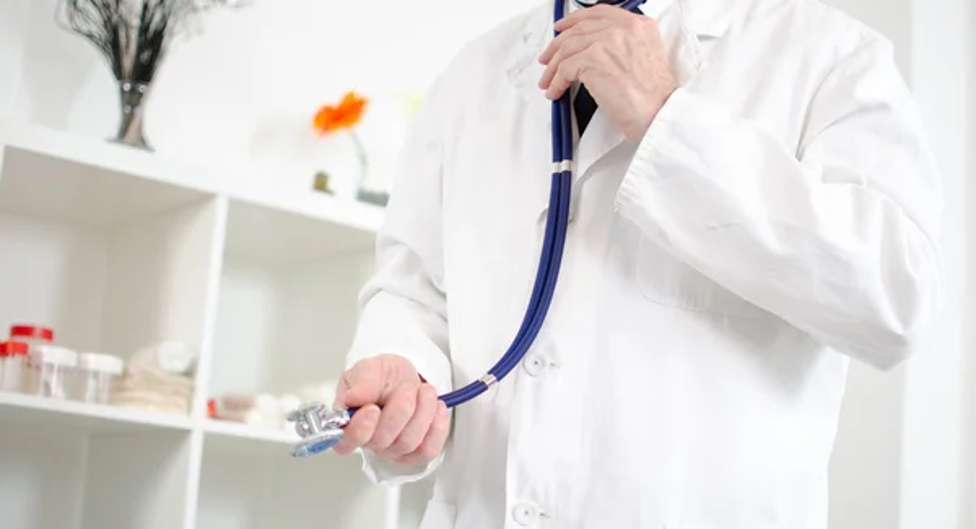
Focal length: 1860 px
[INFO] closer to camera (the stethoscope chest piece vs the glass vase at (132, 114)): stethoscope chest piece
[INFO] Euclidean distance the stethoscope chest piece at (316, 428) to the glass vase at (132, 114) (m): 1.62
